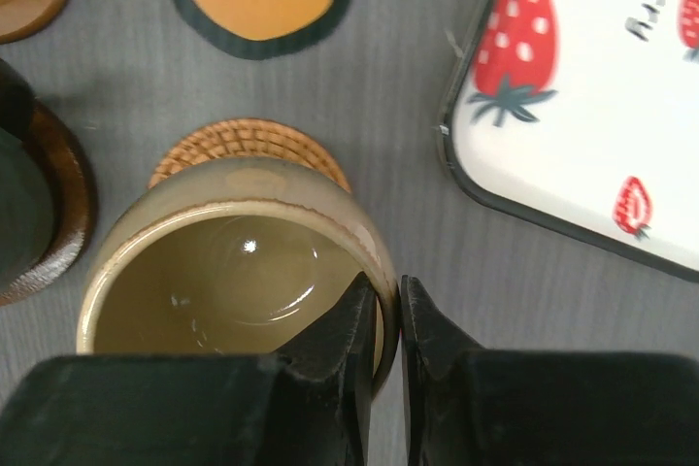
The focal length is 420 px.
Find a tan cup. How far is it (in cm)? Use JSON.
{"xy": [233, 254], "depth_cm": 16.0}
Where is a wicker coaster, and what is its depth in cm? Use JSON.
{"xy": [248, 136], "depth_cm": 20.7}
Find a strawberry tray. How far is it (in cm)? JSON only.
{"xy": [622, 114], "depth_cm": 26.1}
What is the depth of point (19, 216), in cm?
15.9
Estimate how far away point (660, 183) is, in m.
0.28
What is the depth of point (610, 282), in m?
0.30
